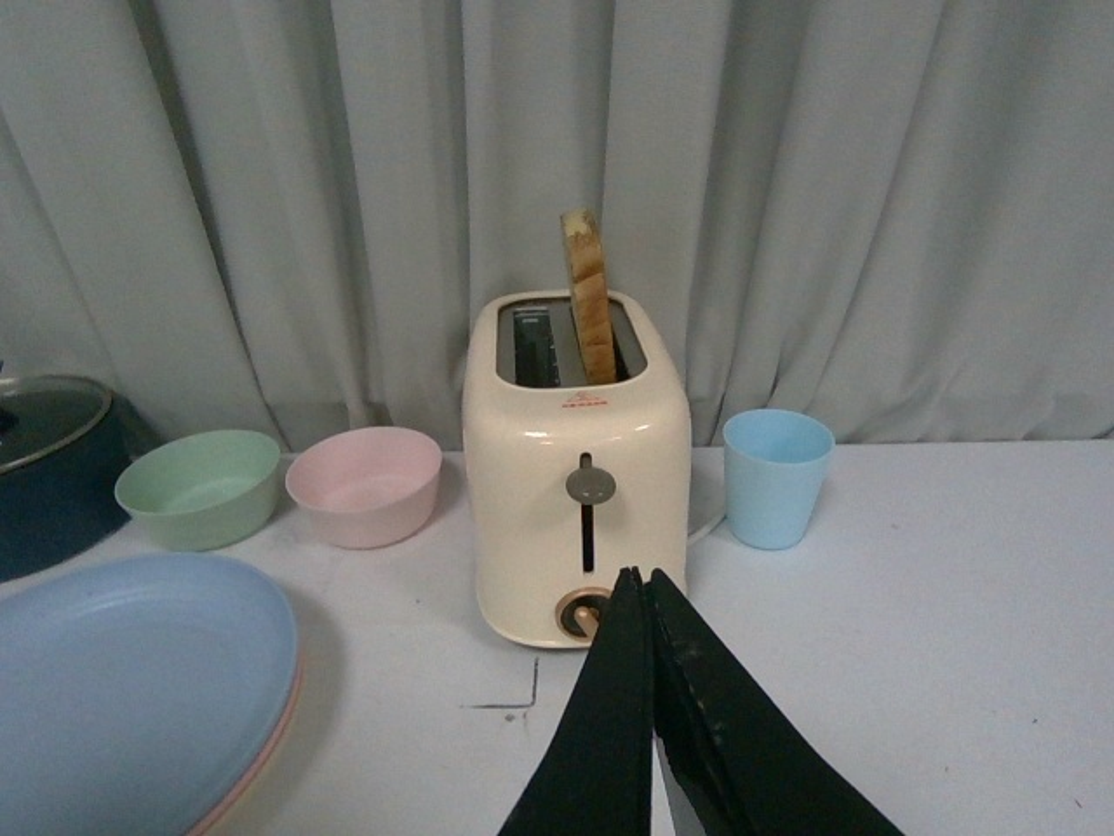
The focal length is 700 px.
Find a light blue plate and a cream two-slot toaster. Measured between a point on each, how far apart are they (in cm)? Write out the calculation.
Light blue plate: pixel (148, 666), depth ≈ 42.4 cm
Cream two-slot toaster: pixel (578, 465), depth ≈ 35.8 cm
Gap across the image ≈ 29.3 cm
Depth gap = 42.4 - 35.8 = 6.6 cm
Total distance = sqrt(gap across the image^2 + depth gap^2) = sqrt(29.3^2 + 6.6^2) = 30.0 cm
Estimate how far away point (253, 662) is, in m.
0.42
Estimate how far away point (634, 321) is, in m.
0.48
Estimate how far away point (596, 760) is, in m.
0.07
